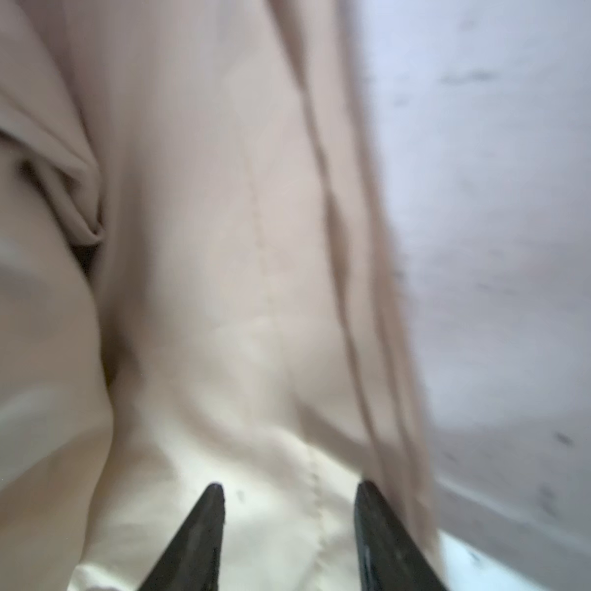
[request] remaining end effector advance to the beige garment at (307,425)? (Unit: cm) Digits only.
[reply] 2
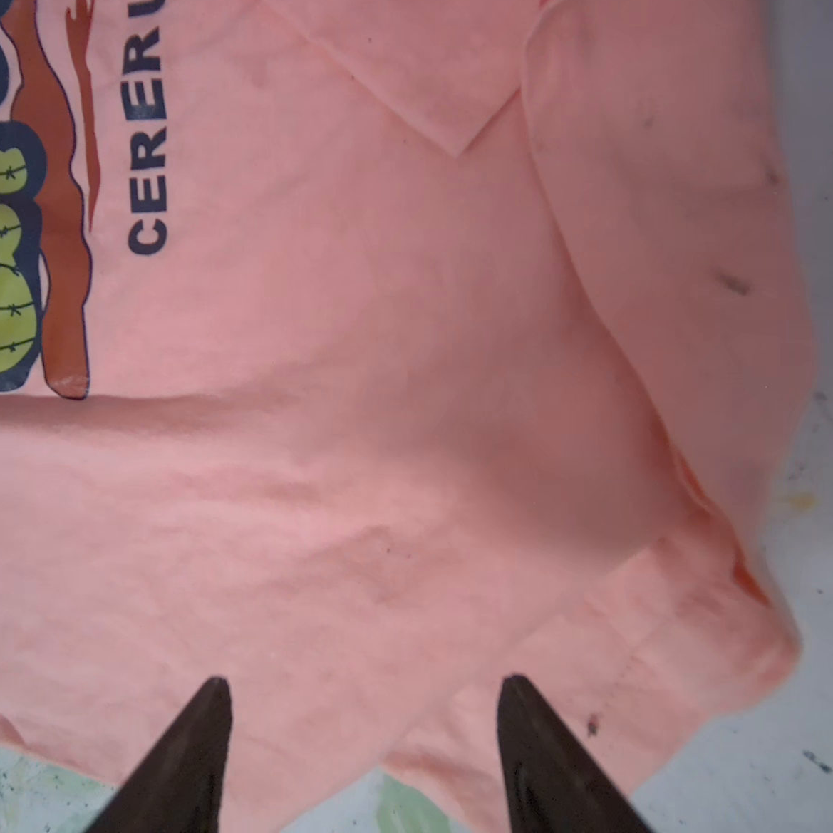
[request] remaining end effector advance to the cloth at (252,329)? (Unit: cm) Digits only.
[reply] 10
